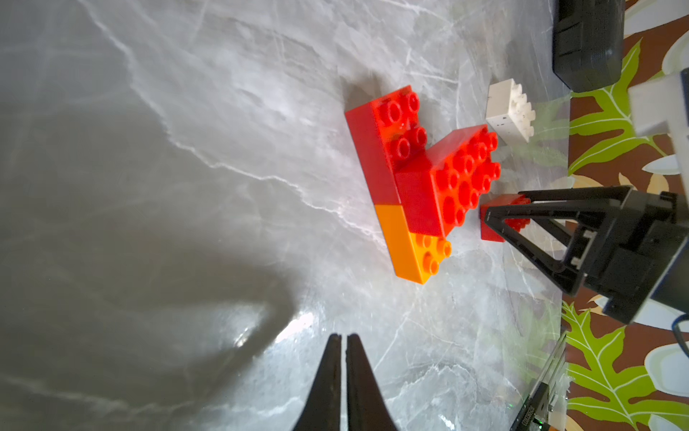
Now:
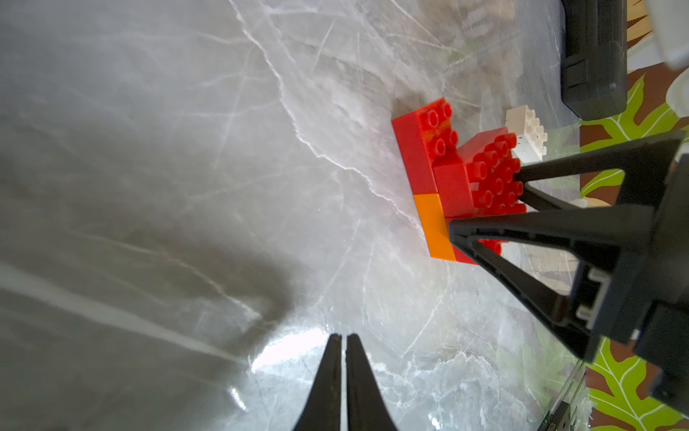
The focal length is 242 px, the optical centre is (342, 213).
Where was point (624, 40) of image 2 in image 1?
[622, 0]
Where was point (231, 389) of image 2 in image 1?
out of view
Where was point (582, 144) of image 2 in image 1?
[573, 118]
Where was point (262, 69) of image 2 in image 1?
[89, 37]
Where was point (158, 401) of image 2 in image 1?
out of view
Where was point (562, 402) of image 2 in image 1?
[541, 383]
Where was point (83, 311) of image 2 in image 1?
out of view
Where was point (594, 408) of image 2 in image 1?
[572, 382]
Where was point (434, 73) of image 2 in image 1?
[395, 40]
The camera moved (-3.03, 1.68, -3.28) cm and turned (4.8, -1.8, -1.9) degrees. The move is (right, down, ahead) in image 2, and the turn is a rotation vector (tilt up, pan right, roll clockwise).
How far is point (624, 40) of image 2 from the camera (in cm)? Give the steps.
Same point in image 1: (622, 0)
Lens distortion: small, but non-square pixels can throw off triangulation
Depth ≈ 40.7 cm
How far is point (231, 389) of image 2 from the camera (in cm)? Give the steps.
Same point in image 1: out of view, so can't triangulate
Depth ≈ 9.6 cm
